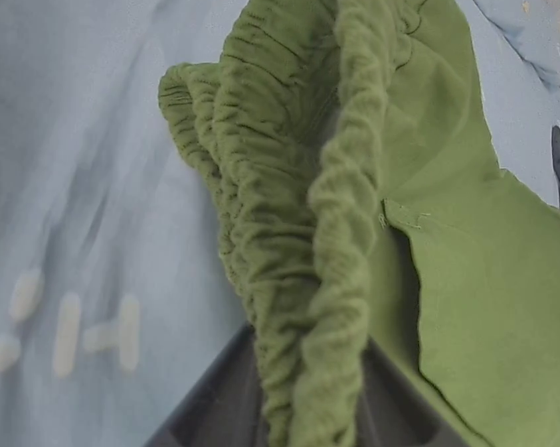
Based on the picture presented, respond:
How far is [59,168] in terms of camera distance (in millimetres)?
108

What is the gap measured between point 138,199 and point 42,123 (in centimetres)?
4.4

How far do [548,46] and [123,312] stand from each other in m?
0.863

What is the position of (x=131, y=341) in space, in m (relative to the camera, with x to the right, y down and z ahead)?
(-0.052, 0.043, 0.119)

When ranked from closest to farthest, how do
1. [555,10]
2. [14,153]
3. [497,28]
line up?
[14,153], [497,28], [555,10]

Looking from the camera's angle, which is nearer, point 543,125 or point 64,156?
point 64,156

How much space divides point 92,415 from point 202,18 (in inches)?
6.86

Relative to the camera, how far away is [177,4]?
0.140 m

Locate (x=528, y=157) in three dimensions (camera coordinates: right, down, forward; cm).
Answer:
(36.2, -8.0, 42.4)

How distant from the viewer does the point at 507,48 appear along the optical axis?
1.632 feet

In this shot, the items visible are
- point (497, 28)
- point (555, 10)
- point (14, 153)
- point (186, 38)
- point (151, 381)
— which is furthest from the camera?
point (555, 10)

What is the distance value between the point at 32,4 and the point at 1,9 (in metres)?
0.013

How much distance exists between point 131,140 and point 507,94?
520 mm

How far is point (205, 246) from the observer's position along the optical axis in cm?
14.0

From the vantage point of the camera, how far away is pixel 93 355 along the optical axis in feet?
0.362

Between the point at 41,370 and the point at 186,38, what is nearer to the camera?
the point at 41,370

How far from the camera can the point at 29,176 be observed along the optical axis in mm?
101

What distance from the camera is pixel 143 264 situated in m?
0.124

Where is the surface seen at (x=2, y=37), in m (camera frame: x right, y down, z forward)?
(-0.106, -0.062, 0.095)

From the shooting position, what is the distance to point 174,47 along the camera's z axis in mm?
138

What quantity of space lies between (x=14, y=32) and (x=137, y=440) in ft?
0.511

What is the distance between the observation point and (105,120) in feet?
0.388

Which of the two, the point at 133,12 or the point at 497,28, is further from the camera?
the point at 497,28
